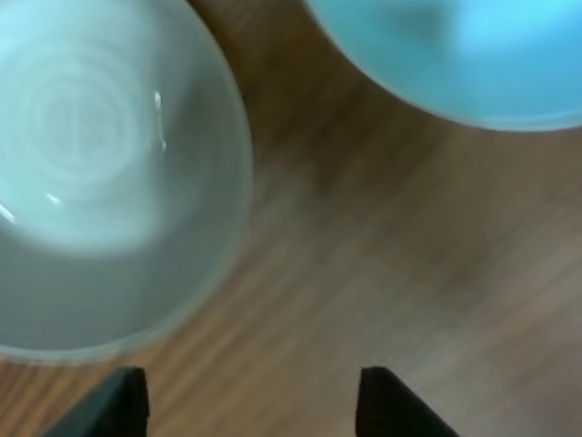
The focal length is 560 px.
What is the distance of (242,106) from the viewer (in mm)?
177

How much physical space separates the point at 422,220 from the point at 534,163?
0.130 feet

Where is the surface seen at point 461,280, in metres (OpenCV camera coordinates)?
(0.060, 0.022, 0.204)

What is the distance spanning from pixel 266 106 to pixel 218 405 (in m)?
0.121

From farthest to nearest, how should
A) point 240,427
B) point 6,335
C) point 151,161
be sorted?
point 240,427 > point 151,161 > point 6,335

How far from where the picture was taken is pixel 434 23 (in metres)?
0.168

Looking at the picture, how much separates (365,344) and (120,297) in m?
0.092

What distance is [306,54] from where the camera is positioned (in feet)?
0.565

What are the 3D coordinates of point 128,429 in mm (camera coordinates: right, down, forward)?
(-25, 32, 85)

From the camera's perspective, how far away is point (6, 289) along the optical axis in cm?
17.6

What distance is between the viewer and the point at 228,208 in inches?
7.19

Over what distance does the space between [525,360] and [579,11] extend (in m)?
0.124

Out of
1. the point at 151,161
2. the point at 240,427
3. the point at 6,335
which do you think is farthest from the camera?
the point at 240,427

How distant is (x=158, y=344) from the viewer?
212 millimetres

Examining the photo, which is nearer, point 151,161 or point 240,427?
point 151,161

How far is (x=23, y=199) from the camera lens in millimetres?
189

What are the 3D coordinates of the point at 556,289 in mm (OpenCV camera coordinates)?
(93, 25, 206)

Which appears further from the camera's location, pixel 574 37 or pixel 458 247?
pixel 458 247

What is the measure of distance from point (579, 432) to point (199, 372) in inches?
5.90

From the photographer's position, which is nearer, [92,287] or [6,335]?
[6,335]

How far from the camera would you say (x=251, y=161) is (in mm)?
183

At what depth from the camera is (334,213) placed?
19.3cm

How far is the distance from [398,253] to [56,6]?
5.43 inches
